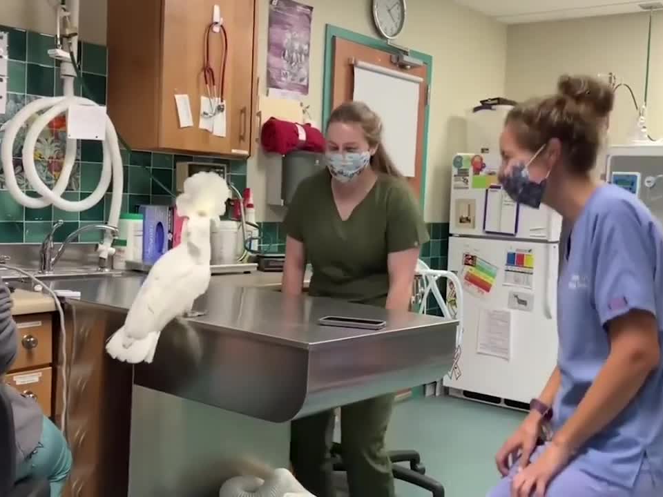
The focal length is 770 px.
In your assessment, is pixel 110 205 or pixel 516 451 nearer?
pixel 516 451

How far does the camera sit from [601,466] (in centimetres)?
134

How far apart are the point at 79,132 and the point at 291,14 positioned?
140 cm

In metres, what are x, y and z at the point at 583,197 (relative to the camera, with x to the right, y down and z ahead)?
(0.48, -0.10, 1.45)

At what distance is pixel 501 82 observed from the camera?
5403 mm

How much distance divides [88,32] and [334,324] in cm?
171

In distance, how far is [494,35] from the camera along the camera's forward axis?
526cm

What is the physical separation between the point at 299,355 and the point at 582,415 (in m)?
0.55

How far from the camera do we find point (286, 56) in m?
3.65

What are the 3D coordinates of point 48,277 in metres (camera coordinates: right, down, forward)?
(-0.92, 0.10, 2.51)

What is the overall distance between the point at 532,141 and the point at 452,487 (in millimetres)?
2074

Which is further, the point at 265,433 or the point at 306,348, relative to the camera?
the point at 265,433

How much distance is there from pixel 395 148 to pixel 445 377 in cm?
141

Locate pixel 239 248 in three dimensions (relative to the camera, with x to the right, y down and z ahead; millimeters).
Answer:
(-389, -1, 3265)

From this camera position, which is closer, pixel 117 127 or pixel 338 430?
pixel 117 127

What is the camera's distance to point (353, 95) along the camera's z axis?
407 centimetres

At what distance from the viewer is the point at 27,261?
2.69 meters

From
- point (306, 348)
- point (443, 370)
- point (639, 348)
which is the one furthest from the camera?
point (443, 370)

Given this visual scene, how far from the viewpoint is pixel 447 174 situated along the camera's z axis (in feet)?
16.1

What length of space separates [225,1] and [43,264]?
120cm

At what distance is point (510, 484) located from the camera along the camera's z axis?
1.47m

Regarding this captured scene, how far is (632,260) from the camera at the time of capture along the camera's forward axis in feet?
4.33

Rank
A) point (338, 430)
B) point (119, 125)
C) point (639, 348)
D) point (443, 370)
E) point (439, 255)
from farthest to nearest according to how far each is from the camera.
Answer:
point (439, 255)
point (338, 430)
point (119, 125)
point (443, 370)
point (639, 348)
